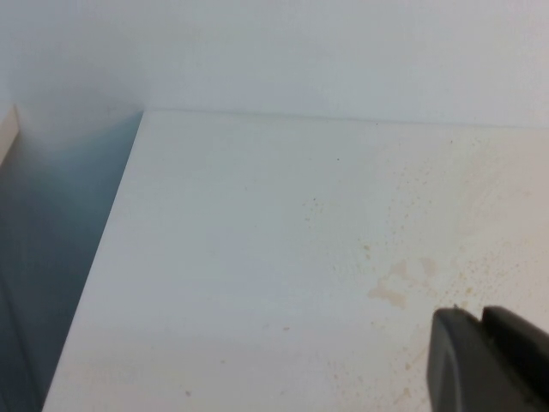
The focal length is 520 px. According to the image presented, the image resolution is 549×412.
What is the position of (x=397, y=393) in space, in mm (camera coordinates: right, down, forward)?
(81, 123, 354)

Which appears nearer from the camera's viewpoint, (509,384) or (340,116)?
(509,384)

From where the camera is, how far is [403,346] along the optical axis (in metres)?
0.383

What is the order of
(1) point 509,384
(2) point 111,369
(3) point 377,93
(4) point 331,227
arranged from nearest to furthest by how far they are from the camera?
(1) point 509,384 < (2) point 111,369 < (4) point 331,227 < (3) point 377,93

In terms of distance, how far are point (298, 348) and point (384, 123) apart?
0.338m

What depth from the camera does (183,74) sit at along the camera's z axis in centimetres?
57.3

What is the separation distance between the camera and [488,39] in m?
0.556

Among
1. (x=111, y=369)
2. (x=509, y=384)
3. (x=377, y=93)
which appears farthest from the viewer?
(x=377, y=93)

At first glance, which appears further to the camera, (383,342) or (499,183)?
(499,183)

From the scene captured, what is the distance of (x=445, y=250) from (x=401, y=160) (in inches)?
5.46

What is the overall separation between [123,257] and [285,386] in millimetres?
174

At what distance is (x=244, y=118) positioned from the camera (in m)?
0.606

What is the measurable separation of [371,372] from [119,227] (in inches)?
9.55

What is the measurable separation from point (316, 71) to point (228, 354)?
1.108ft

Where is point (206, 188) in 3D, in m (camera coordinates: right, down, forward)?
(-0.068, -0.022, 0.502)

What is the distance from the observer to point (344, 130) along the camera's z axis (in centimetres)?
60.4

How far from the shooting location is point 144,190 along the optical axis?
0.494m

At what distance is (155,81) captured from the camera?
0.578 metres

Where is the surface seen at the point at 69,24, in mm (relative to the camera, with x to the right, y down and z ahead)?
(-207, -188, 528)

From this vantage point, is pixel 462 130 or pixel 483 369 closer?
pixel 483 369

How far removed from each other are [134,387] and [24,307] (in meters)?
0.550

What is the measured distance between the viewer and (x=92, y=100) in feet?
1.939

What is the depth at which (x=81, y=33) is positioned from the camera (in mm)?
537
